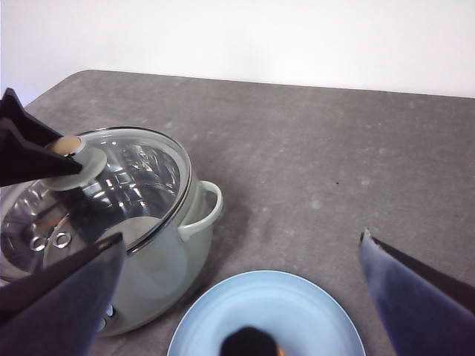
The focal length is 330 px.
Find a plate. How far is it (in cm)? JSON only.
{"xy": [276, 302], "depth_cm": 39.4}
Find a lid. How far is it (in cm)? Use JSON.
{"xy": [53, 216], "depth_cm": 44.3}
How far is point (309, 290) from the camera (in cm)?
38.7
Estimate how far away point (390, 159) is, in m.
0.551
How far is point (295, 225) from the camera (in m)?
0.480
